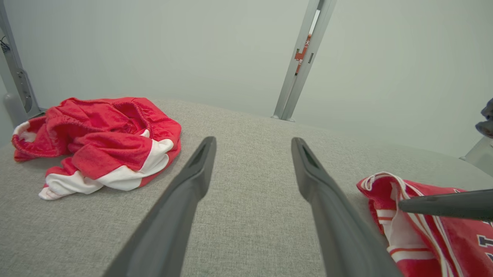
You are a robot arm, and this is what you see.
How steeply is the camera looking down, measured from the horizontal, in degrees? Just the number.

35

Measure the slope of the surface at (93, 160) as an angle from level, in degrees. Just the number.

49

